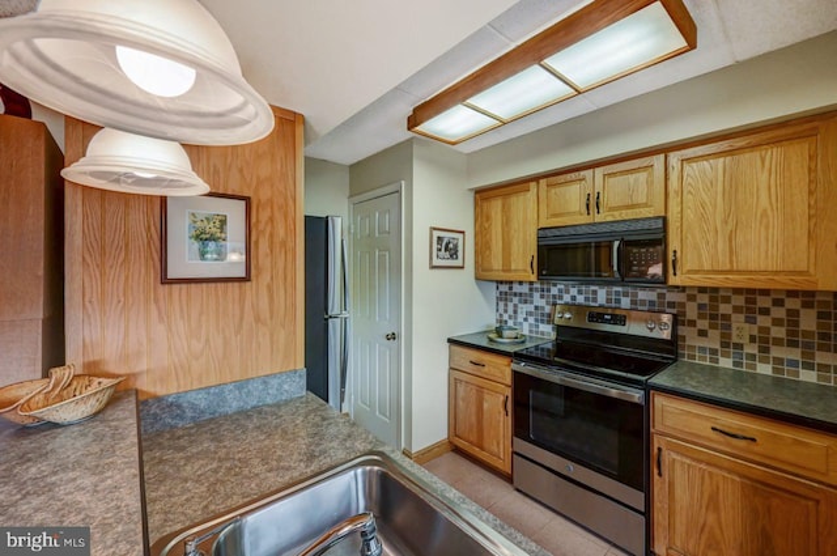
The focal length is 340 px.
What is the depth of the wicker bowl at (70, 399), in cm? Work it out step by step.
Endpoints: (36, 422), (122, 376)
Real size: about 28.3 cm
Size in the image = sqrt((122 - 36)^2 + (422 - 376)^2) = 98 px
Depth = focal length * real size / size in the image = 340 * 28.3 / 98 = 98.2 cm
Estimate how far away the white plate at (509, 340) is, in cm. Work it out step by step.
Endpoints: (487, 337), (524, 340)
Real size: about 28.2 cm
Size in the image = sqrt((524 - 487)^2 + (340 - 337)^2) = 37 px
Depth = focal length * real size / size in the image = 340 * 28.2 / 37 = 259.1 cm
